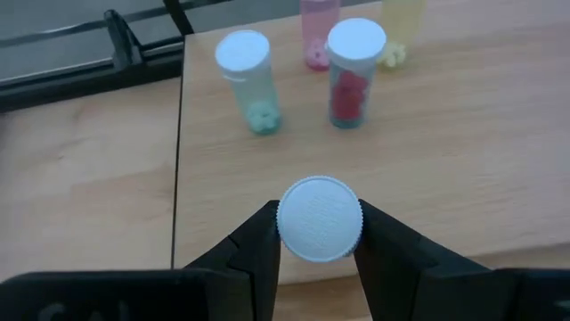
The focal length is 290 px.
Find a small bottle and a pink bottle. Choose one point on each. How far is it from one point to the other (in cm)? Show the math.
Small bottle: pixel (242, 50), depth: about 14.0 cm
Pink bottle: pixel (315, 16), depth: about 17.6 cm
Difference across the image: about 5.2 cm
Depth difference = 17.6 - 14.0 = 3.6 cm
Distance = sqrt(difference across the image^2 + depth difference^2) = sqrt(5.2^2 + 3.6^2) = 6.3 cm
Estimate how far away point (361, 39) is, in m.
0.13
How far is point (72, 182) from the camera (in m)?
0.24
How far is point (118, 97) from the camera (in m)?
0.27
